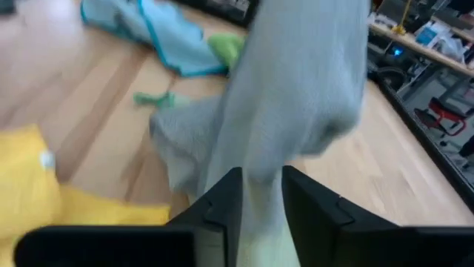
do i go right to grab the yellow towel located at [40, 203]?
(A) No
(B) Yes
A
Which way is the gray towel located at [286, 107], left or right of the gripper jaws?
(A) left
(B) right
B
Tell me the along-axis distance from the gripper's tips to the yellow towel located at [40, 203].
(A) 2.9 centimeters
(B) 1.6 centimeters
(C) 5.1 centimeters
A
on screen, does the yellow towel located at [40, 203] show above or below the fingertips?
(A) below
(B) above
A
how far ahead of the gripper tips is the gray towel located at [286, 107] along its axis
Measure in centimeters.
1.0 centimeters.
